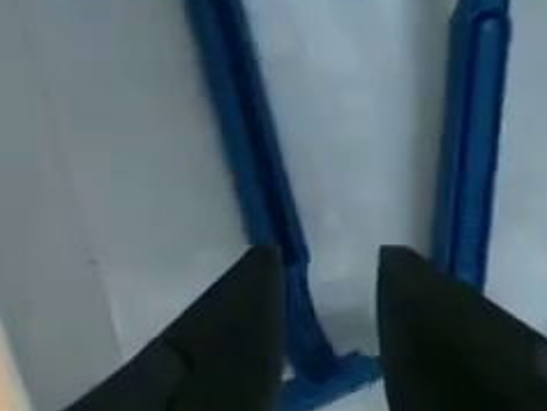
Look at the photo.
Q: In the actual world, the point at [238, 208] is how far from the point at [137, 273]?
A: 2.5 centimeters
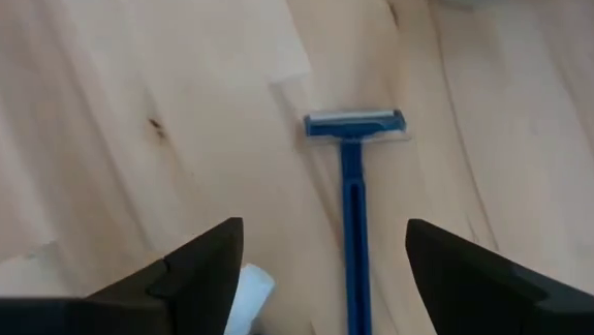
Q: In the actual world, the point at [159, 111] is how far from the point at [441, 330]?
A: 13.1 centimeters
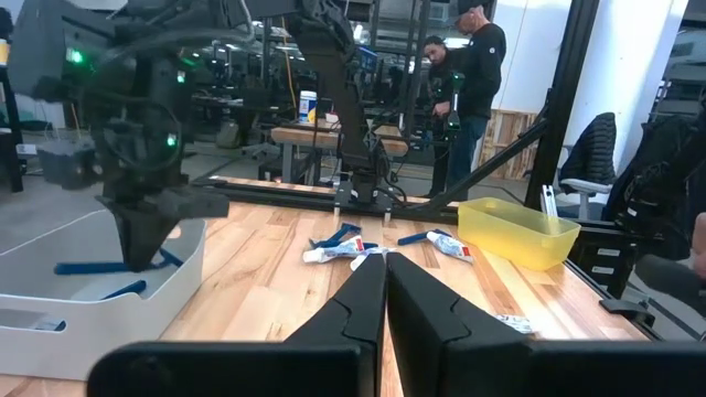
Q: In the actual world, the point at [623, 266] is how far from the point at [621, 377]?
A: 91.5 centimeters
